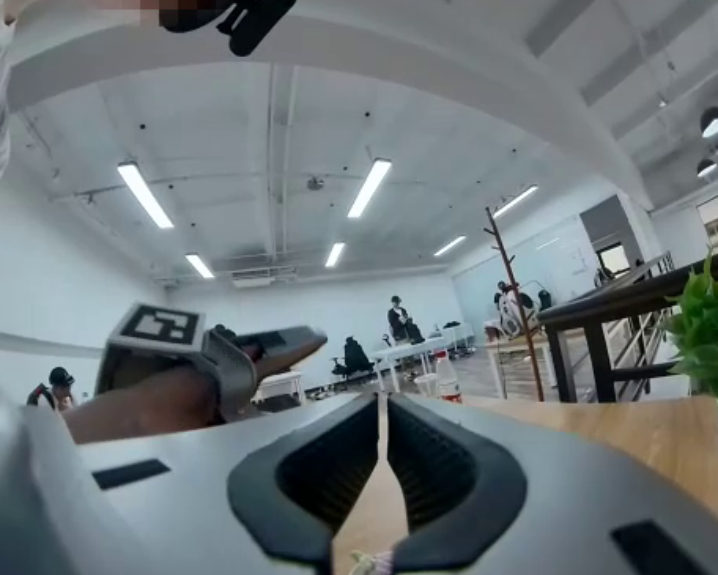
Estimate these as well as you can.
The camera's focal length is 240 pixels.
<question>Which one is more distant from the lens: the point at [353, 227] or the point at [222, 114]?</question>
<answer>point at [353, 227]</answer>
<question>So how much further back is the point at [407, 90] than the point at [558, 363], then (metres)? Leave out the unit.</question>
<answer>1.63</answer>
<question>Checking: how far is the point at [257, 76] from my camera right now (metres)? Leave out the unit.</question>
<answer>1.60</answer>
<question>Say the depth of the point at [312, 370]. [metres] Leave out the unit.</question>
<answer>5.53</answer>
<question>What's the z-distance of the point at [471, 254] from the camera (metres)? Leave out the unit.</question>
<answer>5.96</answer>
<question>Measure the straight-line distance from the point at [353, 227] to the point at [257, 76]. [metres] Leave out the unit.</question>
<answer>3.71</answer>
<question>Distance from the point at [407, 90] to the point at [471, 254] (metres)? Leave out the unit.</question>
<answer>4.71</answer>
